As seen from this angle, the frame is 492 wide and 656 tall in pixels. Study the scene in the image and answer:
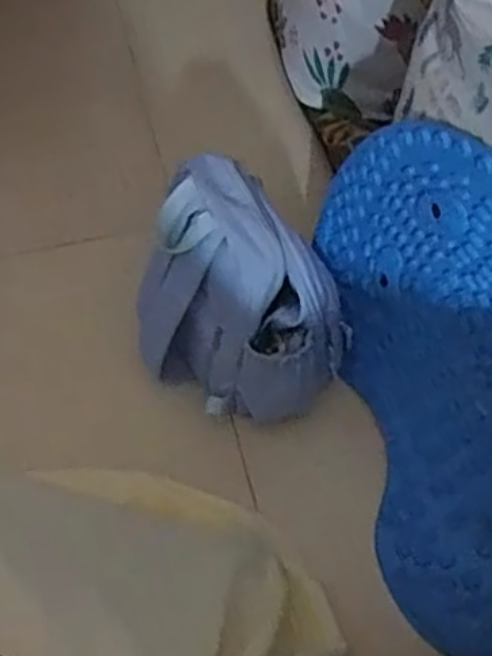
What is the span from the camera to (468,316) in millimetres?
924

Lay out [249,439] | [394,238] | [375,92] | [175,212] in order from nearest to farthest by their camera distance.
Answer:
[175,212] → [394,238] → [249,439] → [375,92]

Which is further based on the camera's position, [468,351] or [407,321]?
[407,321]

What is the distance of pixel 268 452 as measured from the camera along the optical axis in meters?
1.13

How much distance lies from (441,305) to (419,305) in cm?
4.4

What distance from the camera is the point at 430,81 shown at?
0.91 meters

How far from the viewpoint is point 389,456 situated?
107.6 centimetres

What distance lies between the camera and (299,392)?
104.5 centimetres

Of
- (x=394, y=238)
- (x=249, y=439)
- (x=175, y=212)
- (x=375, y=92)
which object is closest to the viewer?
(x=175, y=212)

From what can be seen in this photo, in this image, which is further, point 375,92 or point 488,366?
point 375,92

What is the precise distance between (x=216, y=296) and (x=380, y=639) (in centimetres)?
53.0

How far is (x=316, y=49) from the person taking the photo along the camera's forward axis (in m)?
1.34

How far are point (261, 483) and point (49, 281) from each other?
529 millimetres

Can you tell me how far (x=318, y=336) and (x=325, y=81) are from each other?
0.60 metres

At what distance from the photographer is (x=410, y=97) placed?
3.119 feet

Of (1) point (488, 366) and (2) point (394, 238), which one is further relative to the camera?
(2) point (394, 238)

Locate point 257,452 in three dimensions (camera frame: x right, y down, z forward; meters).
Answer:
(0.016, 0.174, 1.132)

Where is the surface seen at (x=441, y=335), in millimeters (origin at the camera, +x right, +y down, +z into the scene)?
(238, 9, 985)

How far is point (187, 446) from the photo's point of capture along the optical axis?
116.1 centimetres

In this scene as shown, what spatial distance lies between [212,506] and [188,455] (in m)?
0.17

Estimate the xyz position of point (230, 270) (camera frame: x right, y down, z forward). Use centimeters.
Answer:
(-1.8, -6.8, 93.9)

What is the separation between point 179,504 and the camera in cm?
99.2

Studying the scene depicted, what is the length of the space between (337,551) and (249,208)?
0.50 m
